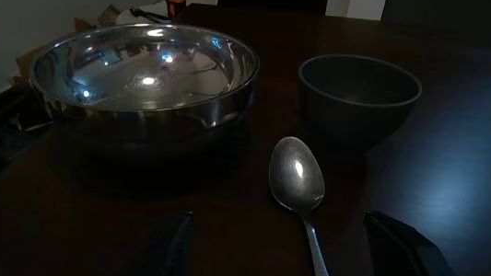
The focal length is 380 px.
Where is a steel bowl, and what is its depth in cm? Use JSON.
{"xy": [136, 91], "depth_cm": 32.5}
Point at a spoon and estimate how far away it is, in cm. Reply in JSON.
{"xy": [296, 179], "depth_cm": 25.0}
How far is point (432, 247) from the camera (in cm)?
8.2
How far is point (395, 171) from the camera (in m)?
0.288
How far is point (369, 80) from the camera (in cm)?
31.6
